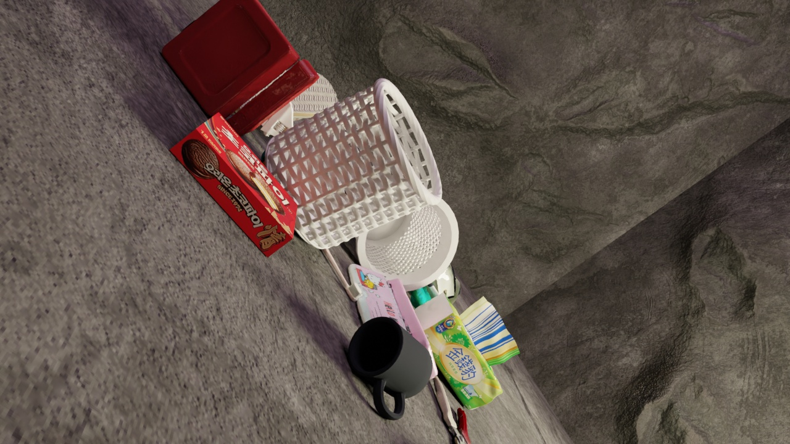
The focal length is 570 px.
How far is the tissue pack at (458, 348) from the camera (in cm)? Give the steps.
Edges: (423, 287), (490, 402)
Physical span ≈ 24.5 cm
Span in pixels = sqrt((490 - 423)^2 + (402 - 287)^2) = 133 px
Depth = focal length * physical span / span in pixels = 570 * 24.5 / 133 = 105.0 cm
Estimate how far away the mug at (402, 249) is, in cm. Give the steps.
Edges: (405, 231), (405, 273)
Physical span ≈ 9.8 cm
Span in pixels = 273 - 231 = 42 px
Depth = focal length * physical span / span in pixels = 570 * 9.8 / 42 = 133.0 cm
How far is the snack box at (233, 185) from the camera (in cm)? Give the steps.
Edges: (192, 130), (290, 240)
Physical span ≈ 17.2 cm
Span in pixels = sqrt((290 - 192)^2 + (240 - 130)^2) = 147 px
Depth = focal length * physical span / span in pixels = 570 * 17.2 / 147 = 66.7 cm
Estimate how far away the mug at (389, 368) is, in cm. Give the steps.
Edges: (355, 331), (421, 391)
Physical span ≈ 10.2 cm
Span in pixels = sqrt((421 - 355)^2 + (391 - 331)^2) = 89 px
Depth = focal length * physical span / span in pixels = 570 * 10.2 / 89 = 65.3 cm
